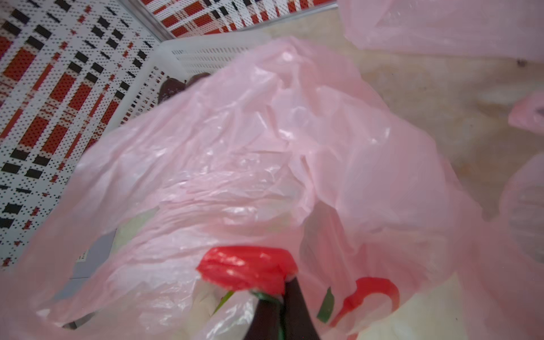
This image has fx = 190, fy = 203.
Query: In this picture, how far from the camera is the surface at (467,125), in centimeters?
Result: 20.5 cm.
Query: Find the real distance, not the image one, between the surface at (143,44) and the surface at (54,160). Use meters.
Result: 0.390 m.
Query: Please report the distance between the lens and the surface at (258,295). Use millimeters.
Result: 69 mm.
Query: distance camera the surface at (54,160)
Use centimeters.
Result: 47.0 cm.
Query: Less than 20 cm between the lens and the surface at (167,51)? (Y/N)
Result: N.
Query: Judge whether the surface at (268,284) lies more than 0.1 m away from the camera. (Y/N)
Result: N.
